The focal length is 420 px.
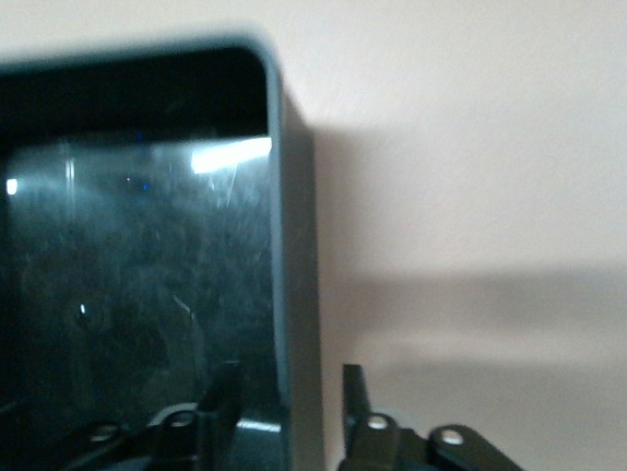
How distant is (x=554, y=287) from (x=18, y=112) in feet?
0.94

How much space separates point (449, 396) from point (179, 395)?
0.16 metres

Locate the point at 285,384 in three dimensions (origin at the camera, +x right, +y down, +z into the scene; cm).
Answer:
(-0.9, 4.9, 13.9)

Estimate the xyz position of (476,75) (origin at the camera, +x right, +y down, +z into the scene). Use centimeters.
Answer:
(8.5, -8.3, 21.6)

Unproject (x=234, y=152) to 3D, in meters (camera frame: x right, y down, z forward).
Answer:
(-0.045, -0.047, 0.241)

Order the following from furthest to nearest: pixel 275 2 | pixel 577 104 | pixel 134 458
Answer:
pixel 275 2
pixel 577 104
pixel 134 458

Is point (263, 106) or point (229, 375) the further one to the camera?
point (263, 106)

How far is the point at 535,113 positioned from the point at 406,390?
16.2cm

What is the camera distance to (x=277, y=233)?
138 millimetres

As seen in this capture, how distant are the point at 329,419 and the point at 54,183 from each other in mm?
222

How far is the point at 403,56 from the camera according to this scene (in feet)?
0.73

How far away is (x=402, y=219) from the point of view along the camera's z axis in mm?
228

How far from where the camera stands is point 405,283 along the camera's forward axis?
0.23m

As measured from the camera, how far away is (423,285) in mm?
228

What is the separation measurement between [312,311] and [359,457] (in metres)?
0.11

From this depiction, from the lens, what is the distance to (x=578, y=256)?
21.1 centimetres

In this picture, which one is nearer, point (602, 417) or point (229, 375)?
point (229, 375)

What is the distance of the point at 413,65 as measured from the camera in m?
0.22

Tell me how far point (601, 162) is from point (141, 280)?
0.857 ft

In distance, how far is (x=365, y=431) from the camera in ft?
0.37

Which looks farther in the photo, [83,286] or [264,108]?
[83,286]

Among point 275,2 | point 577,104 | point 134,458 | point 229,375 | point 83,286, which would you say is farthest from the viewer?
point 83,286

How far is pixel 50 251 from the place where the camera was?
0.27m
